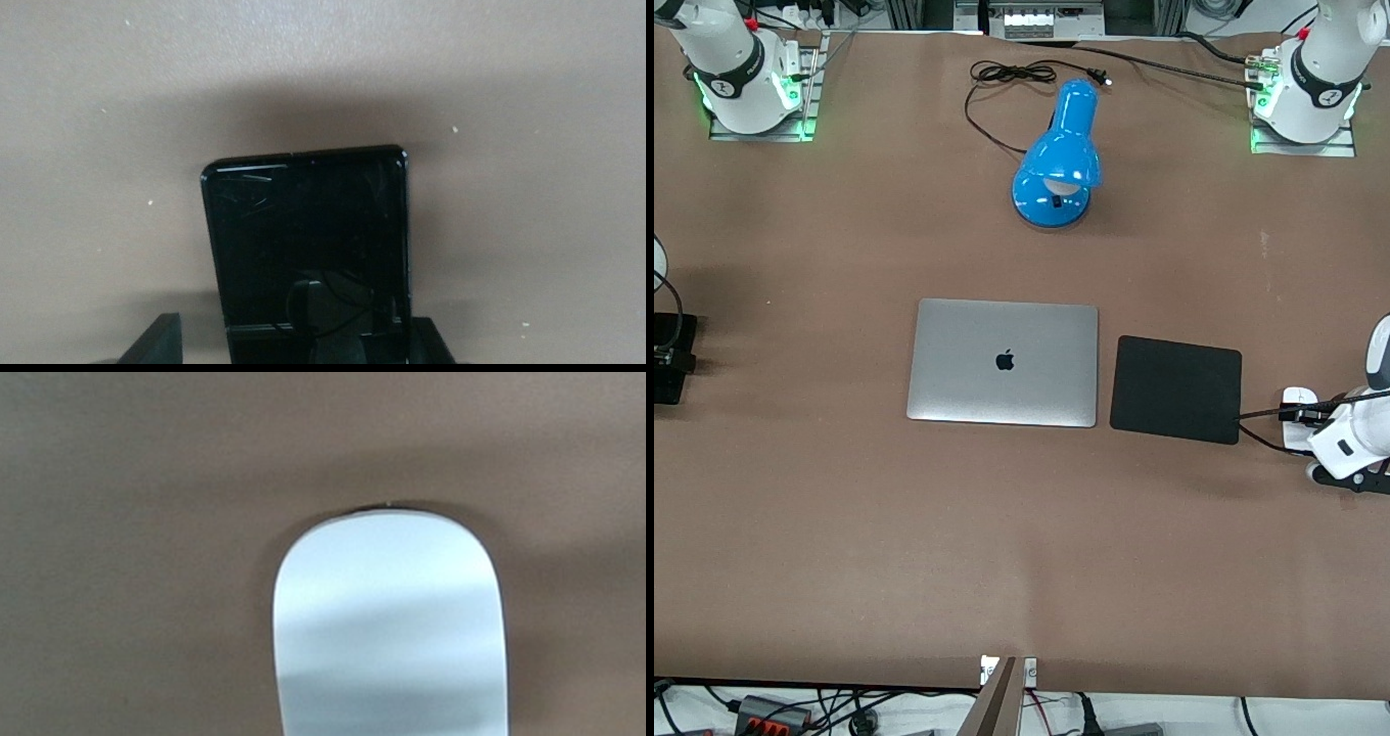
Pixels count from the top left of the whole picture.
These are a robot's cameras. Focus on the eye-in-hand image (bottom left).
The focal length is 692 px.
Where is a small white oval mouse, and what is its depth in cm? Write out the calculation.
Pixel: (390, 690)
Edge pixels: (278, 695), (505, 678)
Apparent size = √((505 - 278)² + (695 - 678)²) = 228 px
Real size ≈ 6.0 cm
Distance from the camera = focal length · real size / apparent size = 692 · 6.0 / 228 = 18.2 cm
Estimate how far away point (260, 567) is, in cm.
18.3
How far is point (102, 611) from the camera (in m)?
0.19
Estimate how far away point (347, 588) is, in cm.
17.6
